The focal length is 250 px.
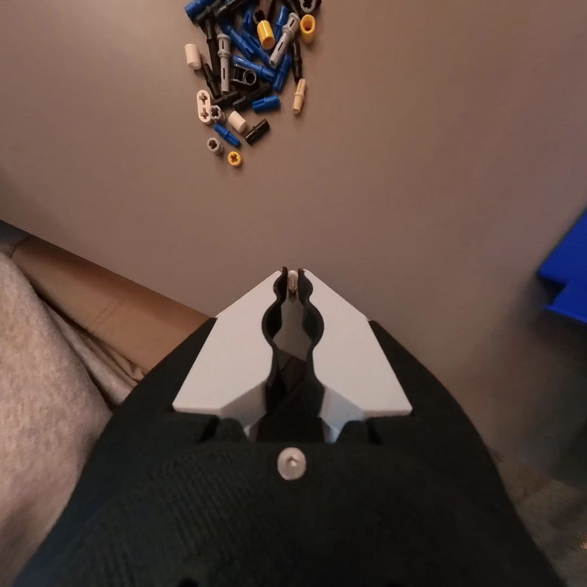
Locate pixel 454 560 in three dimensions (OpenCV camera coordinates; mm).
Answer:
(25, 42, 39)

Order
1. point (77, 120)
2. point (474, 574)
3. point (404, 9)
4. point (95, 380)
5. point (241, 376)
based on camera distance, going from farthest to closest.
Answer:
1. point (95, 380)
2. point (77, 120)
3. point (404, 9)
4. point (241, 376)
5. point (474, 574)

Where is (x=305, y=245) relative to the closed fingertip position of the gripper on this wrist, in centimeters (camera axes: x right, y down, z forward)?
(0.8, -1.8, 1.1)

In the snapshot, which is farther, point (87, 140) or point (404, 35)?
point (87, 140)

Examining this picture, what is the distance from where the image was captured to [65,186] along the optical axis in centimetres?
16.1

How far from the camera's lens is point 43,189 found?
0.532ft

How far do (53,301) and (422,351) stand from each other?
297mm

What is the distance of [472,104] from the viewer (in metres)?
0.136

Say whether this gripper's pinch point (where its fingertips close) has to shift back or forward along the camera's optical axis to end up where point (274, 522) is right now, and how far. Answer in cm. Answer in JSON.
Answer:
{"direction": "back", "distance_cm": 11.0}

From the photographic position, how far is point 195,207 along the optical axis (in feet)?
0.527

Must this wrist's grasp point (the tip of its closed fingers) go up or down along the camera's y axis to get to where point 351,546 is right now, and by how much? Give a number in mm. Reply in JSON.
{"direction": "down", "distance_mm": 55}

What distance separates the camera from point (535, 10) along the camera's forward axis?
123mm

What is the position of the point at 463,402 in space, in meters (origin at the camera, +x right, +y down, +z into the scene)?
(0.132, 0.085, 0.192)

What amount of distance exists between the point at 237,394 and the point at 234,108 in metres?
0.152

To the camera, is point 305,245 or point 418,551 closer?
point 418,551

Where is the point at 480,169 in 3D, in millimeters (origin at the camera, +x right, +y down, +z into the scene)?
(110, -73, 145)

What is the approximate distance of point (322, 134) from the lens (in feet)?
0.475

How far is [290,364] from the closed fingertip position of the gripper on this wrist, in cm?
9.0

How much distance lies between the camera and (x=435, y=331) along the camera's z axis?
17.6 centimetres

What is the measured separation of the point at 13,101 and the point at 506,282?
32.9 cm

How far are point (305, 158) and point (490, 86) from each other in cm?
10.6

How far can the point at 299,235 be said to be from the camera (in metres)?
0.162

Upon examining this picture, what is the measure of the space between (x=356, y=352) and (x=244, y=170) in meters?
0.131

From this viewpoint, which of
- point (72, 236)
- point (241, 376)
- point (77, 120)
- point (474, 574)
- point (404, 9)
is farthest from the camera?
point (72, 236)

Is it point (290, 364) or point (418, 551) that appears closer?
point (418, 551)

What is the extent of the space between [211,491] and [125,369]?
8.66 inches

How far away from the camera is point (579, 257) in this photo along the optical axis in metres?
0.135
